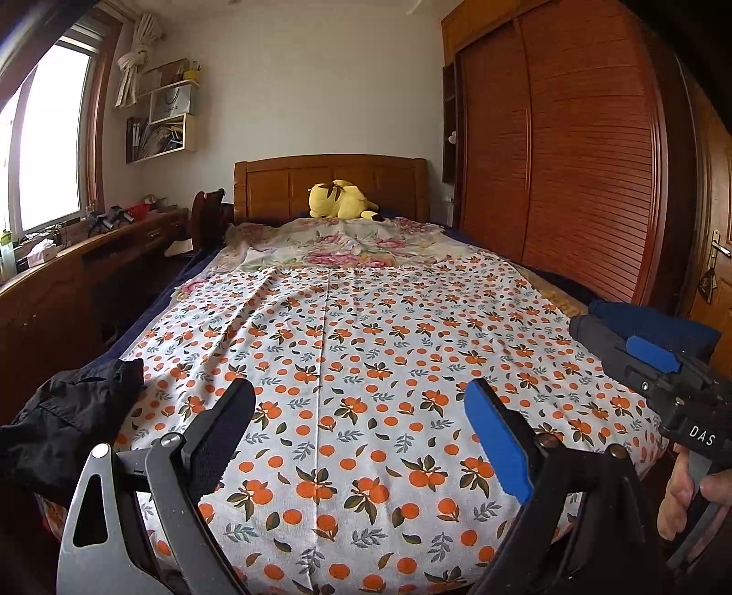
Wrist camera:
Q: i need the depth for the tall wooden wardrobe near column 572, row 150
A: 71.4 cm
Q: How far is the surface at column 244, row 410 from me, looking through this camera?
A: 10.0 cm
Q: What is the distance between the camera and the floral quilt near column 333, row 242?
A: 139.5 cm
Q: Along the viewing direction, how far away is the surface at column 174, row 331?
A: 61.4 cm
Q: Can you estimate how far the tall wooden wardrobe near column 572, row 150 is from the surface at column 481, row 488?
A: 114.0 cm
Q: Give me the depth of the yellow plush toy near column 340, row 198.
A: 168.9 cm
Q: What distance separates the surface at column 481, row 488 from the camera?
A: 26.4 cm
